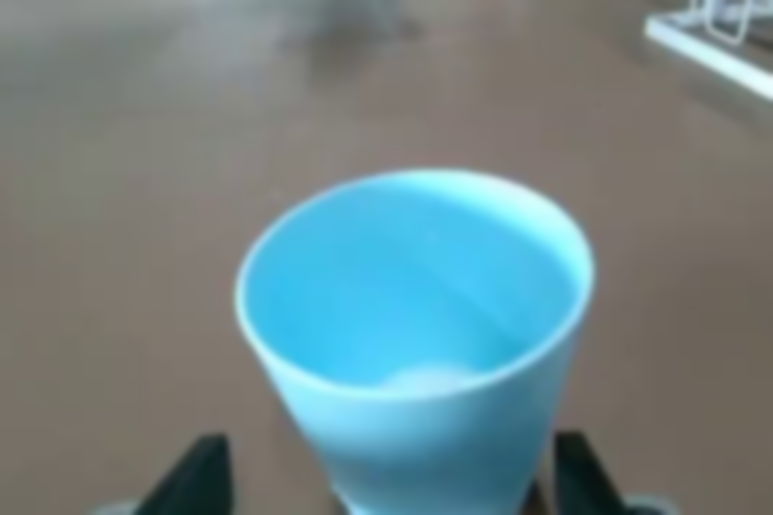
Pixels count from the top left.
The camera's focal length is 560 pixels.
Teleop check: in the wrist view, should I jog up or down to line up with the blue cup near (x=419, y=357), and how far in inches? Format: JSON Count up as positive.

{"up_in": 0.6}

